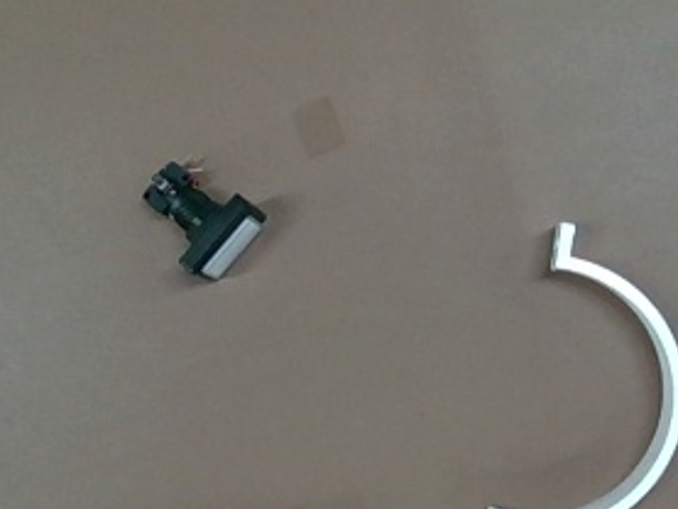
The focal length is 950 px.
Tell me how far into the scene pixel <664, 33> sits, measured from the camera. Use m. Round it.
Maybe 0.54 metres.
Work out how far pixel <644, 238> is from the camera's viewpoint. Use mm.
Its depth is about 534 millimetres.
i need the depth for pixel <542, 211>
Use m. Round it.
I'd estimate 0.54 metres.
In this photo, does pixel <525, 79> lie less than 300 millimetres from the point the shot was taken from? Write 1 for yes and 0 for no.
0
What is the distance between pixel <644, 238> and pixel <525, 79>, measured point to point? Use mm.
About 111 millimetres apart.
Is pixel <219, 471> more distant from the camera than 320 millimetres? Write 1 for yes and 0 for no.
1
